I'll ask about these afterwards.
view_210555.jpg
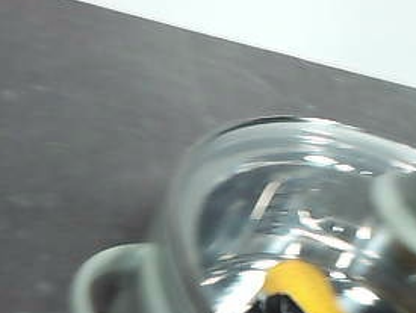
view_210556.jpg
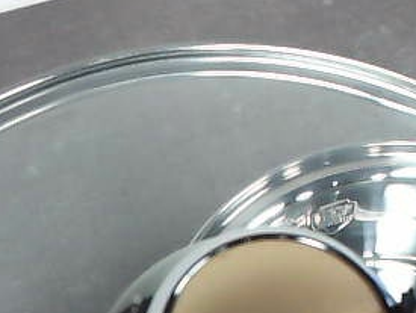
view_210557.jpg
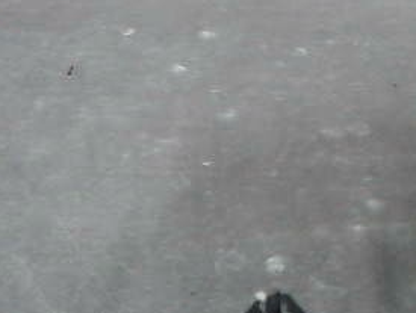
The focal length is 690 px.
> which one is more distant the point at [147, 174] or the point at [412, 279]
The farther one is the point at [147, 174].
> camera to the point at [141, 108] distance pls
About 0.455 meters.
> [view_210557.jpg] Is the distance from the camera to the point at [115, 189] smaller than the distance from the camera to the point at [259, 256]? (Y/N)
N
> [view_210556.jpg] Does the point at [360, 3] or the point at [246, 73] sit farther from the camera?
The point at [360, 3] lies farther out.
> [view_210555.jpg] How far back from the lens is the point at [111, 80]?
Somewhere near 0.645 meters.
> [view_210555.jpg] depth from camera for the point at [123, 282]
It's about 0.290 meters away.
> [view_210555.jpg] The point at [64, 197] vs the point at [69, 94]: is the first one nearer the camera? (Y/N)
Y
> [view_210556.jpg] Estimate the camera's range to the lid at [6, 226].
I'd estimate 0.186 meters.
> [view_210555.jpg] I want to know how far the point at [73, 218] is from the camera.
The camera is 0.471 meters from the point at [73, 218].
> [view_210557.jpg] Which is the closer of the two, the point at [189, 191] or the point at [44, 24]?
Going with the point at [189, 191].
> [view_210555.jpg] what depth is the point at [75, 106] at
It's roughly 0.587 meters from the lens.
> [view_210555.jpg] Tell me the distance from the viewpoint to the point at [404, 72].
Depth: 0.903 meters.
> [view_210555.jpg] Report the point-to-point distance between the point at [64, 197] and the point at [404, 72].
Roughly 0.570 meters.
